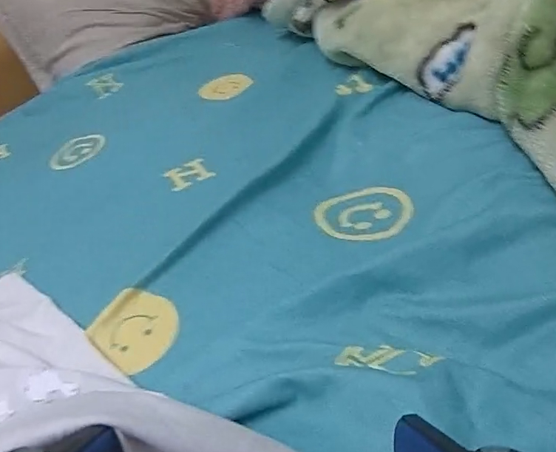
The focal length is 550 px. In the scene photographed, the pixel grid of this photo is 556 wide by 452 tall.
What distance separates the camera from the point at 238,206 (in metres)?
0.457

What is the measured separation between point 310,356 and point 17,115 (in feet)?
2.542

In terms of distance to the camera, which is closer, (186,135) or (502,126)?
(502,126)

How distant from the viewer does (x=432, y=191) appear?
1.383 feet

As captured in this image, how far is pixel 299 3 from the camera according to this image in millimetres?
665

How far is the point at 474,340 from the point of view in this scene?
29.9 centimetres

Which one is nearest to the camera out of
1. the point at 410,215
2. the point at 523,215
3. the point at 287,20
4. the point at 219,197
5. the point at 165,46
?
the point at 523,215

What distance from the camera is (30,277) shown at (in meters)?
0.462

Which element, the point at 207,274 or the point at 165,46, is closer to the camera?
the point at 207,274

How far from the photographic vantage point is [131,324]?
1.209 feet

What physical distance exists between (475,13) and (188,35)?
0.521 m

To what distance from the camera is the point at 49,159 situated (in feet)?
2.180

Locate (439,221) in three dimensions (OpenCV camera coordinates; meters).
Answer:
(0.117, -0.005, 0.388)

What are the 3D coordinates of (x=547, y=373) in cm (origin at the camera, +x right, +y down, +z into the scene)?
(14.7, 7.6, 26.6)

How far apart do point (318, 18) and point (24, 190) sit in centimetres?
41.7

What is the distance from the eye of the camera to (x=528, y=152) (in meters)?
0.394

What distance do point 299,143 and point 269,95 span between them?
0.471 feet

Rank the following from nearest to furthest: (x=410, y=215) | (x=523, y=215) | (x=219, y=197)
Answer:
1. (x=523, y=215)
2. (x=410, y=215)
3. (x=219, y=197)

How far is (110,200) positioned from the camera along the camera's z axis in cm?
52.8

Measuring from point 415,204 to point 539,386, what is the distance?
7.50 inches

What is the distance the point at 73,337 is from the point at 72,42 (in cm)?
69.7

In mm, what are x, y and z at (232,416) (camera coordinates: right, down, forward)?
(-24, 101, 280)
